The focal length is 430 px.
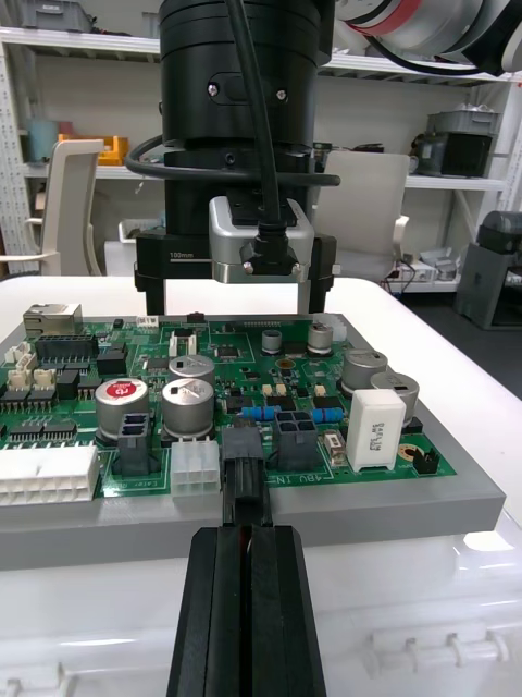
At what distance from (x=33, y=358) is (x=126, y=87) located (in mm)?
2835

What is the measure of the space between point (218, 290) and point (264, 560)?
2.288ft

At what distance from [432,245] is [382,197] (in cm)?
110.2

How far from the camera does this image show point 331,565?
0.14m

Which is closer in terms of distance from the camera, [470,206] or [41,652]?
[41,652]

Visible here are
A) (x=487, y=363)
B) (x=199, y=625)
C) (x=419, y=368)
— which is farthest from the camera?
(x=487, y=363)

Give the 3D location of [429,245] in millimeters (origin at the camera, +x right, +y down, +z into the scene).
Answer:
(1253, -740, 3105)

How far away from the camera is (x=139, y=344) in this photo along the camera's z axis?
8.86 inches

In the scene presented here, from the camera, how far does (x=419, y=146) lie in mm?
2704

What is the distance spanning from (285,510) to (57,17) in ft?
8.61

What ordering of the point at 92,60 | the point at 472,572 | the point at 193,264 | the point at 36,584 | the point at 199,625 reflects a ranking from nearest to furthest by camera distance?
the point at 199,625 → the point at 36,584 → the point at 472,572 → the point at 193,264 → the point at 92,60

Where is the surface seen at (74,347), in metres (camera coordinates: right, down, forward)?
(-0.088, 0.001, 0.205)

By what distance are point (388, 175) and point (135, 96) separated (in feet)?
5.13

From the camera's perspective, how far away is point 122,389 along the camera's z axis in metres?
0.15

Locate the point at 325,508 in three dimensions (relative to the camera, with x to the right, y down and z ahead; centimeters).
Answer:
(2.0, 4.7, 12.5)

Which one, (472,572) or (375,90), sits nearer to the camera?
(472,572)

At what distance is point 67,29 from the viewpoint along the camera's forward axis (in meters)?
2.01

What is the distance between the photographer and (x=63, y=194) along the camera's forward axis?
116.8cm

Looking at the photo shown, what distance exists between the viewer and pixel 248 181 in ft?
0.66

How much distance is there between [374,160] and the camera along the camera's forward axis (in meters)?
2.18

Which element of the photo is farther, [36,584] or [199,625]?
[36,584]

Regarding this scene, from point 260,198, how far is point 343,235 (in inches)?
86.70

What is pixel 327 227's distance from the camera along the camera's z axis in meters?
2.30
